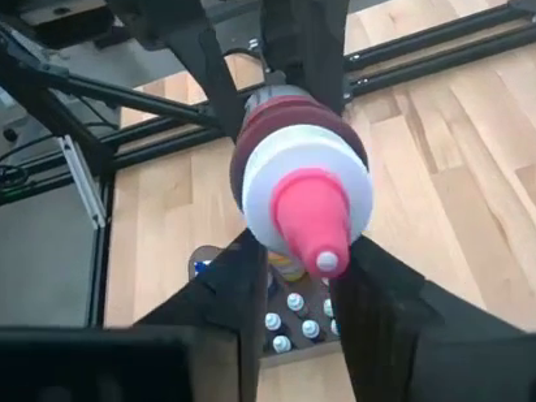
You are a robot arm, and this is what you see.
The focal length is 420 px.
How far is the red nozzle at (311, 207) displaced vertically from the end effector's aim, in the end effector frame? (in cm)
Up: 2.4 centimeters.
